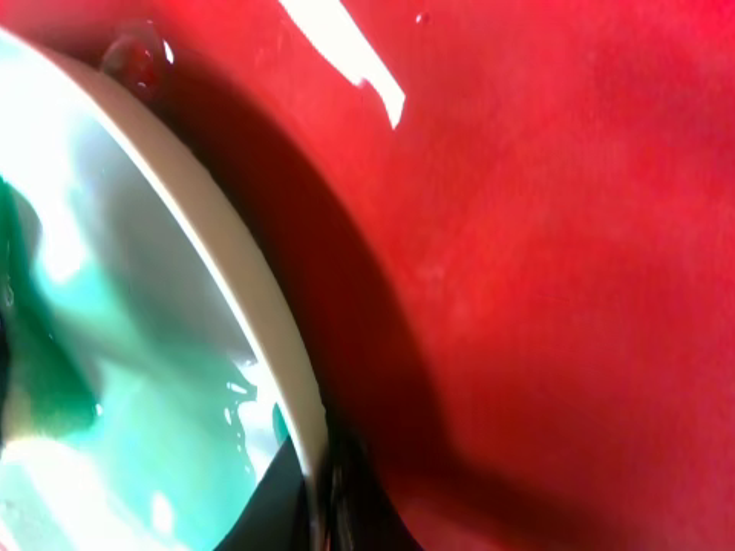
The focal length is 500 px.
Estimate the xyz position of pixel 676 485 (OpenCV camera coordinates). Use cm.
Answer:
(4.1, 2.8, 7.1)

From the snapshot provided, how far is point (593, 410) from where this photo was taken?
0.074 metres

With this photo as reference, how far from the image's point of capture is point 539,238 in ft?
0.232

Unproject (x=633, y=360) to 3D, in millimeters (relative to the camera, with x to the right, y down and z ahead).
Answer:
(35, 11, 69)

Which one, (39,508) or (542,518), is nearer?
(542,518)

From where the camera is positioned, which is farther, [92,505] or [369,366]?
[92,505]

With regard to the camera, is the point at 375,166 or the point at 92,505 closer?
the point at 375,166

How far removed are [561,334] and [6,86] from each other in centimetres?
13.1

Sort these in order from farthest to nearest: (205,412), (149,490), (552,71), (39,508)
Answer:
(39,508) → (149,490) → (205,412) → (552,71)

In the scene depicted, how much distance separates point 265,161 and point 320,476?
5.6 centimetres

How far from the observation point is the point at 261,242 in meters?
0.096

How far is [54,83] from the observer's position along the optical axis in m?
0.103

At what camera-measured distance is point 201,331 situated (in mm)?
109

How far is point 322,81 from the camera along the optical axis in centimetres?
8.0

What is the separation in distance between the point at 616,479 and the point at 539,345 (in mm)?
22

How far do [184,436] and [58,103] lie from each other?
8.7 cm

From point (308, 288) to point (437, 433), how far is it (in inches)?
1.36

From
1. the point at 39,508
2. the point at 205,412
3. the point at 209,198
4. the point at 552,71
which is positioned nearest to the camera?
the point at 552,71

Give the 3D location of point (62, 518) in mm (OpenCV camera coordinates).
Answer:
(-107, 85, 163)

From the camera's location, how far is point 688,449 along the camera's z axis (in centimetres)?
6.9

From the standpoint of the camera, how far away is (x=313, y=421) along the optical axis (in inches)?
3.47

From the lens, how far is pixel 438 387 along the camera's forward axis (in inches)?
3.37

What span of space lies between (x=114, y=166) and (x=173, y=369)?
0.051m
